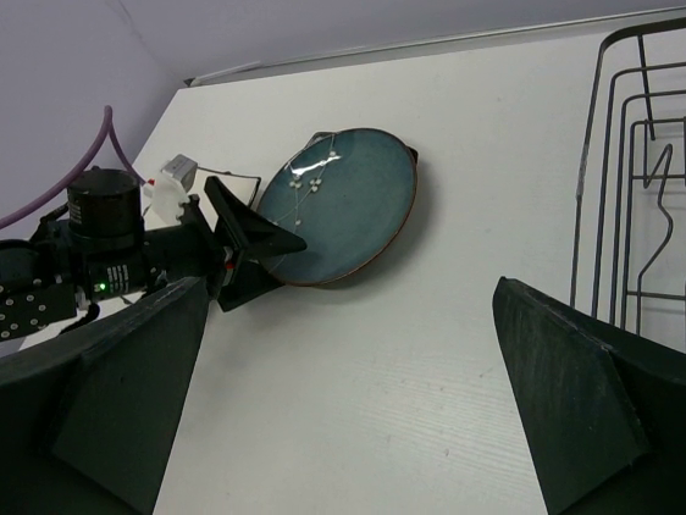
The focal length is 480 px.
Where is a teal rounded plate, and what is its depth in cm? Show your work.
Position in the image: (344, 192)
Opposite edges: (269, 272), (400, 141)
Size in the image = √((400 - 269)² + (272 - 141)²) = 185 px
Real size ≈ 21.0 cm
Distance = focal length · real size / size in the image = 480 · 21.0 / 185 = 54.5 cm
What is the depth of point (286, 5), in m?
0.74
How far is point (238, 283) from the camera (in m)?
0.52
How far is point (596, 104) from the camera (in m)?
0.49
